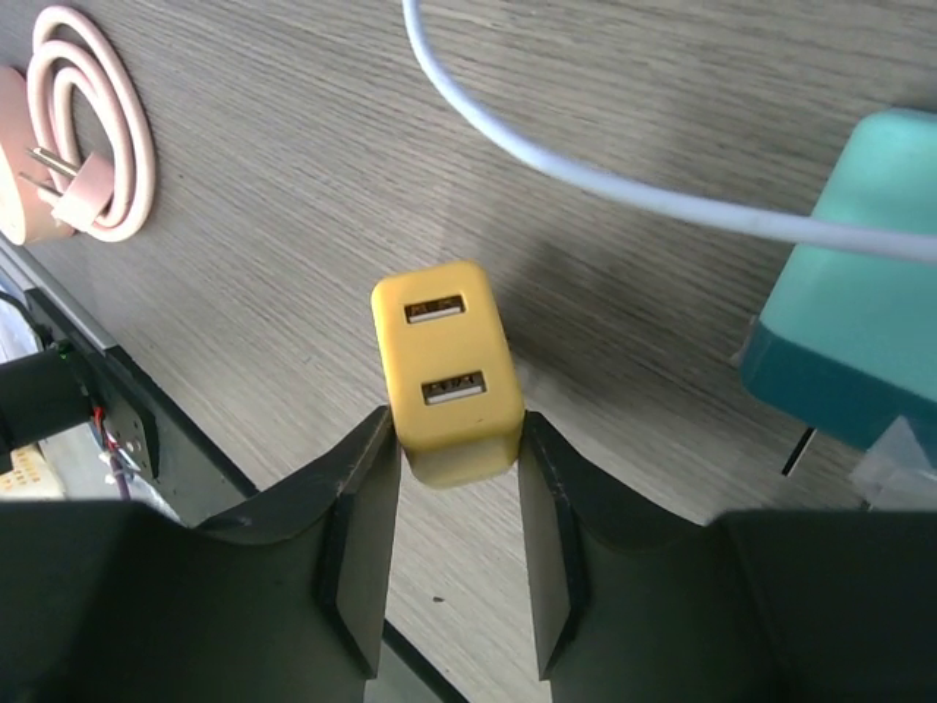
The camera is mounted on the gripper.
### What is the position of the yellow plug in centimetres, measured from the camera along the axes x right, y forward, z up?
(-0.3, 12.3, -0.8)

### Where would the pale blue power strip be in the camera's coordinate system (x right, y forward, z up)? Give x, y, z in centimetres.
(5.3, 8.2, 0.0)

